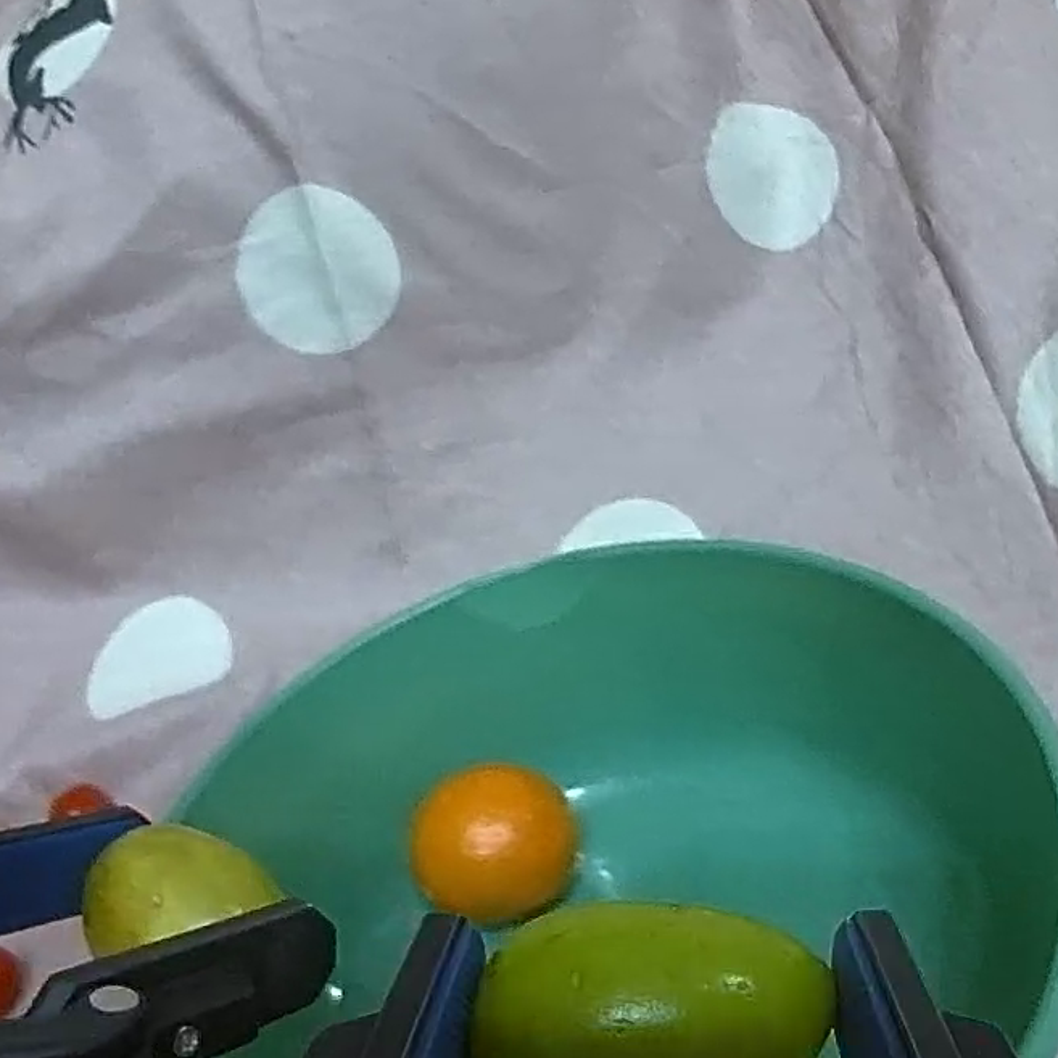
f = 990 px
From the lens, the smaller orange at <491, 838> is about 251 mm away.
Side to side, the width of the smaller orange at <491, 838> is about 45 mm.
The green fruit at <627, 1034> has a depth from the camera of 101 mm.
